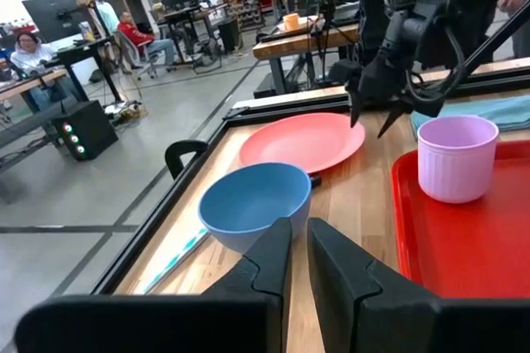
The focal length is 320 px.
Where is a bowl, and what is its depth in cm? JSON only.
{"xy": [259, 194], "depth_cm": 48.2}
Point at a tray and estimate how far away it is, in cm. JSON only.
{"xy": [495, 246], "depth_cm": 34.3}
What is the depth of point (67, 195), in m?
2.744
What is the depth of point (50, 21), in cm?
345.2
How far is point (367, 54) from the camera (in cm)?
64.0
